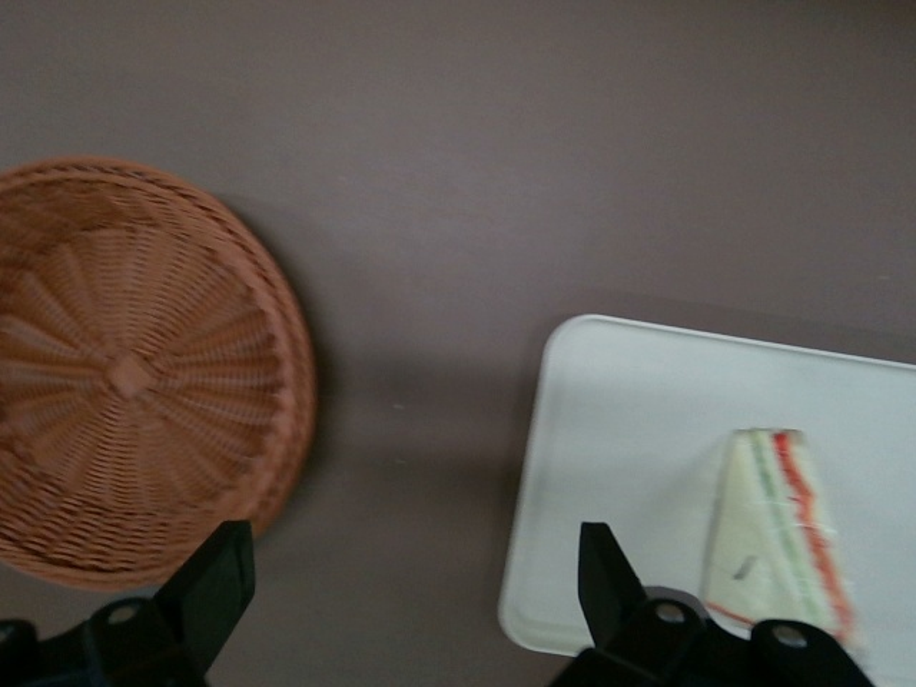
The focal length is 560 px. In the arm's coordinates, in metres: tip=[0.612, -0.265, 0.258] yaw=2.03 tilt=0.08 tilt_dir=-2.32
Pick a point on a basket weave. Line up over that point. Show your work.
Basket weave: at (158, 365)
Spot straight below the gripper: (453, 388)
Error right in the picture ≈ -0.219 m
Error up in the picture ≈ 0.020 m
Picture right, in the arm's axes = (cos(yaw), sin(yaw)) = (cos(2.03), sin(2.03)) = (-0.443, 0.896)
Picture up, in the arm's axes = (-sin(yaw), cos(yaw)) = (-0.896, -0.443)
Move = error right × picture right + error up × picture up = -0.219 × (-0.443, 0.896) + 0.020 × (-0.896, -0.443) = (0.079, -0.205) m
New position = tip + move = (0.612, -0.265) + (0.079, -0.205) = (0.691, -0.470) m
Length of the move = √(0.079² + (-0.205)²) = 0.220 m
Lined up already (within 0.02 m)? 0.220 ≥ 0.02, so no
